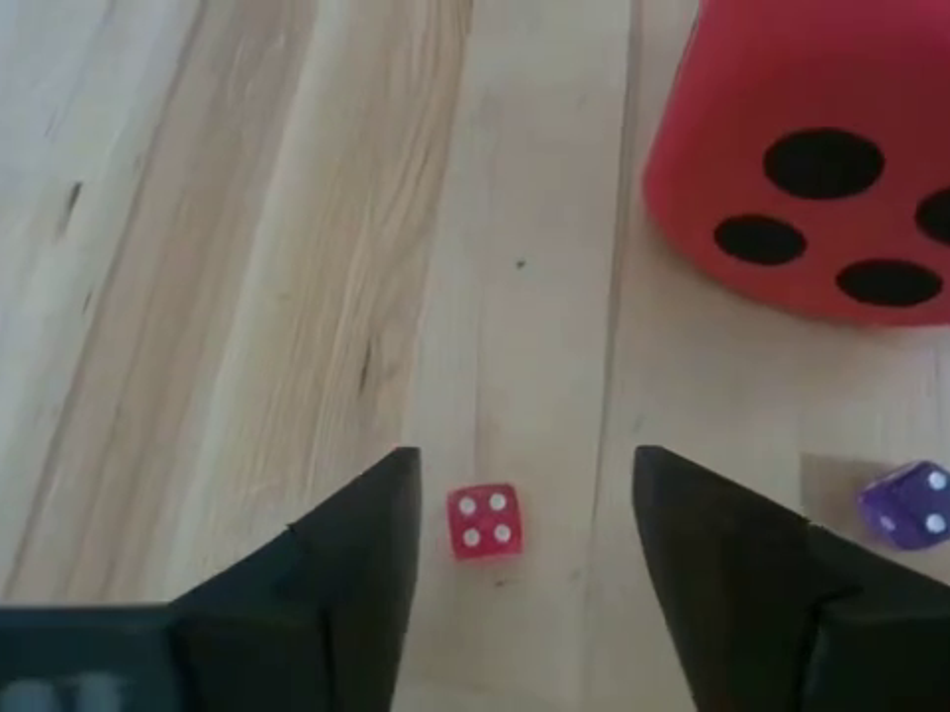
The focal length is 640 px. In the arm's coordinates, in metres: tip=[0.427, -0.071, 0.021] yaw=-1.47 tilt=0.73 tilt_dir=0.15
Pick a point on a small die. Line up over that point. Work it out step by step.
Small die: at (483, 511)
Going straight down, the gripper lands at: (530, 502)
Gap right in the image ~ -0.009 m
Gap up in the image ~ -0.004 m
Image right, in the arm's axes = (cos(yaw), sin(yaw)) = (cos(-1.47), sin(-1.47)) = (0.101, -0.995)
Image up, in the arm's axes = (-sin(yaw), cos(yaw)) = (0.995, 0.101)
Move = gap right * image right + gap up * image up = -0.009 * (0.101, -0.995) + (-0.004) * (0.995, 0.101) = (-0.005, 0.009) m
Goal = tip + move = (0.427, -0.071) + (-0.005, 0.009) = (0.422, -0.062) m
Length of the move = sqrt((-0.005)**2 + 0.009**2) = 0.010 m
Lined up before the move (within 0.02 m)? 0.010 < 0.02, so yes
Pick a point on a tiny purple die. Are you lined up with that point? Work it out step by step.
Tiny purple die: at (915, 505)
Going straight down, the gripper lands at: (530, 502)
Gap right in the image ~ 0.074 m
Gap up in the image ~ -0.003 m
Image right, in the arm's axes = (cos(yaw), sin(yaw)) = (cos(-1.47), sin(-1.47)) = (0.101, -0.995)
Image up, in the arm's axes = (-sin(yaw), cos(yaw)) = (0.995, 0.101)
Move = gap right * image right + gap up * image up = 0.074 * (0.101, -0.995) + (-0.003) * (0.995, 0.101) = (0.004, -0.074) m
Goal = tip + move = (0.427, -0.071) + (0.004, -0.074) = (0.431, -0.145) m
Length of the move = sqrt(0.004**2 + (-0.074)**2) = 0.074 m
Lined up (within 0.02 m)? 0.074 >= 0.02, so no
